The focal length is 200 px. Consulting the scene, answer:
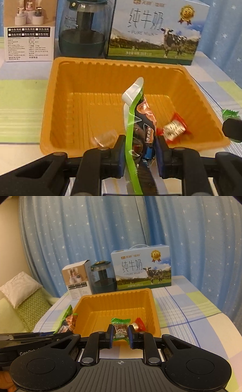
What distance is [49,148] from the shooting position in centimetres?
22.5

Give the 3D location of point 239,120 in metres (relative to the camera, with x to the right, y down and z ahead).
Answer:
(0.111, 0.022, 0.167)

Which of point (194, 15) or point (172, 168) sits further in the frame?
point (194, 15)

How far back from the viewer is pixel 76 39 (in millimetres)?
482

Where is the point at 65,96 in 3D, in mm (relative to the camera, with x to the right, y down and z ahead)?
(-104, -3, 370)

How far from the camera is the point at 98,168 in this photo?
83 millimetres

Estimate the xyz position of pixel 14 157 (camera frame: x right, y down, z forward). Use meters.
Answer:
(-0.163, 0.090, 0.269)

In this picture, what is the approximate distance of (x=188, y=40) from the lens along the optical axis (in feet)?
1.842

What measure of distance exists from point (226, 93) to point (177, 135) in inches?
11.42

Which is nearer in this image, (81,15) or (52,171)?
(52,171)

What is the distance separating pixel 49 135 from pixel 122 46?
0.356 m

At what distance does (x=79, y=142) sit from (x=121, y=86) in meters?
0.153

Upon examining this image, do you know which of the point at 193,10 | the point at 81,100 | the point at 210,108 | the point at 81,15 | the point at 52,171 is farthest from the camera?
the point at 193,10

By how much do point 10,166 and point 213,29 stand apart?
2.694ft

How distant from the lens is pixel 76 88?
0.399 metres

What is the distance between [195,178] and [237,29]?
33.70 inches

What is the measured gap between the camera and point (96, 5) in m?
0.447

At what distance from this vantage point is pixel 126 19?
48.7 centimetres

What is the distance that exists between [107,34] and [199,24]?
272 mm

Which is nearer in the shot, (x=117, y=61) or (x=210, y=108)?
(x=210, y=108)

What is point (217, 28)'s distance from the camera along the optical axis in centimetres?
73.0

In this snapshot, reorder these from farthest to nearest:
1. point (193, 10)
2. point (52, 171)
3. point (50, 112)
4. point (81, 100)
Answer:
1. point (193, 10)
2. point (81, 100)
3. point (50, 112)
4. point (52, 171)

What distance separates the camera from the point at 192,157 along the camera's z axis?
0.090 metres
